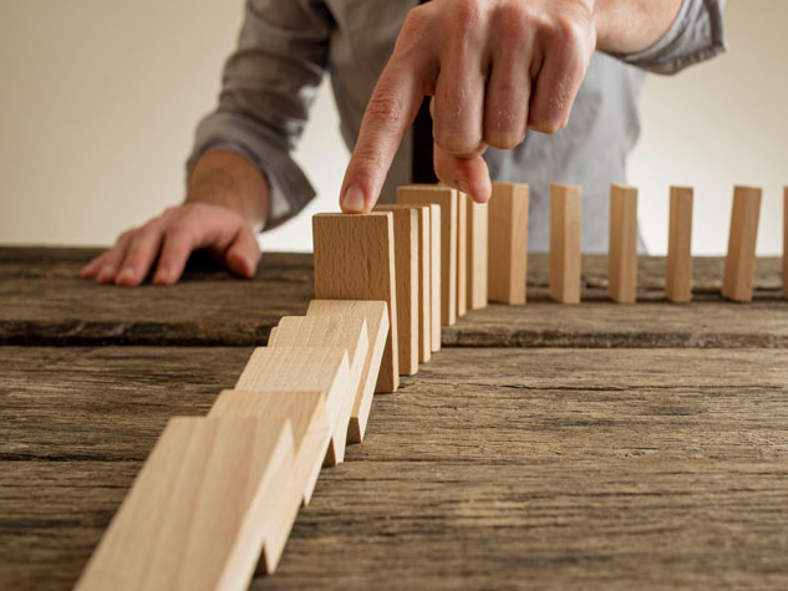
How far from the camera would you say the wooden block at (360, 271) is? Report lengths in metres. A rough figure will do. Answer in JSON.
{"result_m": 0.44}
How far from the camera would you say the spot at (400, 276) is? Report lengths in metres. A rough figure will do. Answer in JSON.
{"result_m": 0.45}
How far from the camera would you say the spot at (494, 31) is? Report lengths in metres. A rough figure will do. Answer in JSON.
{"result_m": 0.46}
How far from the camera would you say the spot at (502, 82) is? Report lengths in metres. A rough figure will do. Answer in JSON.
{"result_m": 0.46}
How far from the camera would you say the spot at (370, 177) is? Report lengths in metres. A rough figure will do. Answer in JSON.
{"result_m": 0.45}
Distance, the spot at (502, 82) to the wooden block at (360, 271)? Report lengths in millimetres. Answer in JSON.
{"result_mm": 103}
